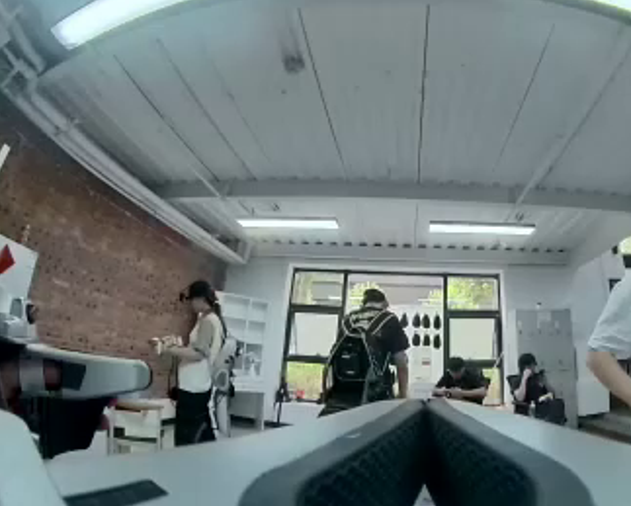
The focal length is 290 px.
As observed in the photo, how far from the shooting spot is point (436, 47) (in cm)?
145.6

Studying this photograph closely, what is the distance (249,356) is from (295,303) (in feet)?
3.835

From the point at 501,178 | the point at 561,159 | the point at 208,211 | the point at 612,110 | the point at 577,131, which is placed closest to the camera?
the point at 612,110

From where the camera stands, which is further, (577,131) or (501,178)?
(501,178)

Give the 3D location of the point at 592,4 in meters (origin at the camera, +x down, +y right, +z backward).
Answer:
(-1.260, 1.193, -0.728)

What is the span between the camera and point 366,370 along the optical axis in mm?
1619

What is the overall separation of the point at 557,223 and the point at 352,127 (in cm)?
295.6

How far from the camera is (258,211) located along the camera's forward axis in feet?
13.681

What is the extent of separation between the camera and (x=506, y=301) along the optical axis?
3850 millimetres

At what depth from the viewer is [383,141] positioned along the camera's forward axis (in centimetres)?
238.6

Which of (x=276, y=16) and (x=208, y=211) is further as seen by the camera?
(x=208, y=211)

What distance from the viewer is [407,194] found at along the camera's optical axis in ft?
9.166

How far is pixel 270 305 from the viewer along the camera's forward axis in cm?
503.2

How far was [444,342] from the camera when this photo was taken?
4.191 meters

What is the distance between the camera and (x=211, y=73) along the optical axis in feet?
6.709

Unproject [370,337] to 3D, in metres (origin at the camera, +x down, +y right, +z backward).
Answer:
(0.495, 0.302, -1.681)

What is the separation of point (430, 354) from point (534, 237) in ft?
7.689

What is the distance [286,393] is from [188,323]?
1.845 metres

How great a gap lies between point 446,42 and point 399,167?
1355 millimetres

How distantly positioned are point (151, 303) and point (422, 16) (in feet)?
13.404

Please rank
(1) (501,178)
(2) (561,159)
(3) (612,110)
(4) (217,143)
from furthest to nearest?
(4) (217,143), (1) (501,178), (2) (561,159), (3) (612,110)

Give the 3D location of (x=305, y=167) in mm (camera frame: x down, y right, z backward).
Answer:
(-856, -120, -2988)

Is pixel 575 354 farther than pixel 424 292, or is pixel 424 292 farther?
pixel 424 292
